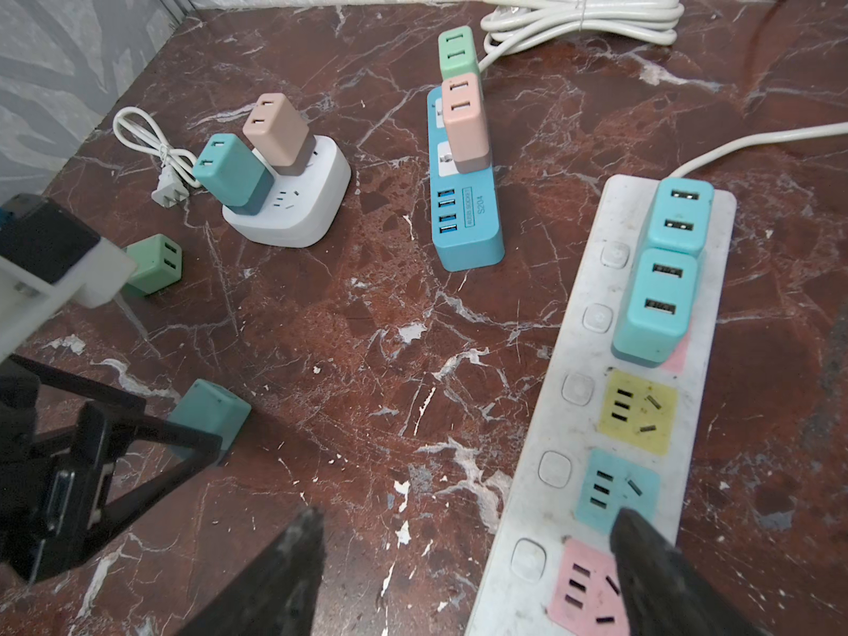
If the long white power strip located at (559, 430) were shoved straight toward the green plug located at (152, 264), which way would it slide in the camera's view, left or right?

Left

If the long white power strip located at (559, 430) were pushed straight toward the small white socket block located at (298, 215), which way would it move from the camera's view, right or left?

Left

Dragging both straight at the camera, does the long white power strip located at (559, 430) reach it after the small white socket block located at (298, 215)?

No

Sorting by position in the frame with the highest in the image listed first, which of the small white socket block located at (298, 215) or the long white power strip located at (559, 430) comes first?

The small white socket block

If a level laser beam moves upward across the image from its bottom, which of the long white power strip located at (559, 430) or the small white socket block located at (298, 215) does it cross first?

The long white power strip

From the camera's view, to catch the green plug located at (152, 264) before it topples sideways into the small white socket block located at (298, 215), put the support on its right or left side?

Right

